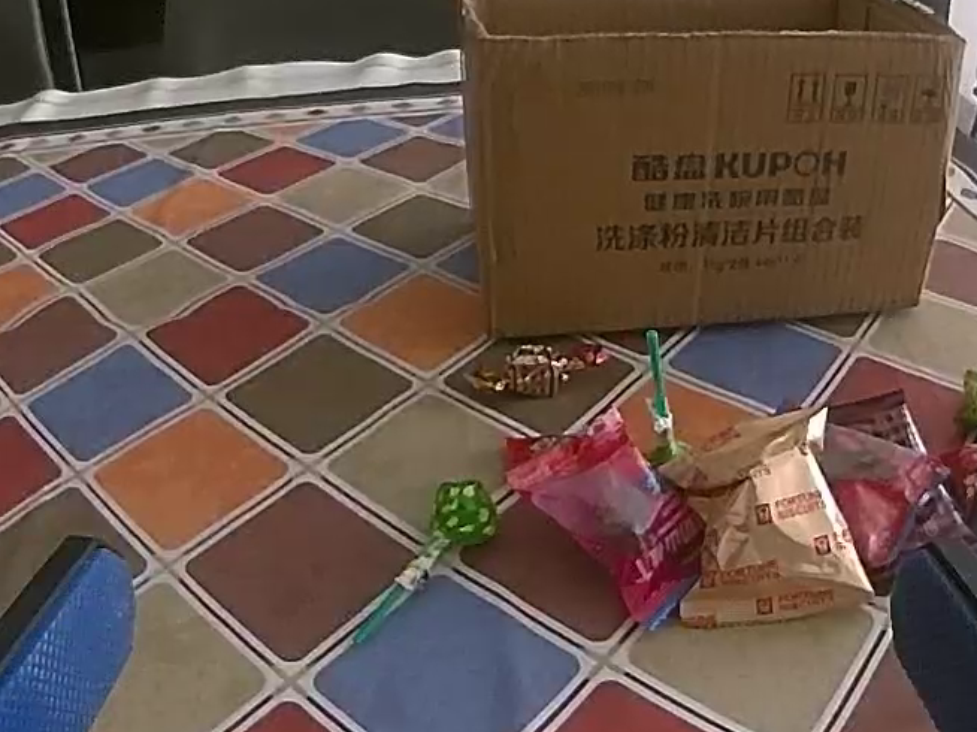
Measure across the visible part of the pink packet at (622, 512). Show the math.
Real span: about 7.2 cm
Opposite edges: (554, 438), (691, 586)
Apparent span = sqrt((691 - 554)^2 + (586 - 438)^2) = 202 px
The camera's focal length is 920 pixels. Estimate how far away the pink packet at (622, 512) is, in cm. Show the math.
Depth = focal length * real span / apparent span = 920 * 7.2 / 202 = 32.8 cm
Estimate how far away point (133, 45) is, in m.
3.306
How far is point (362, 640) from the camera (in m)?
0.295
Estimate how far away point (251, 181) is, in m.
0.630
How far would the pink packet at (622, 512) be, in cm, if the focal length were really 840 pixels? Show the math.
Depth = focal length * real span / apparent span = 840 * 7.2 / 202 = 29.9 cm
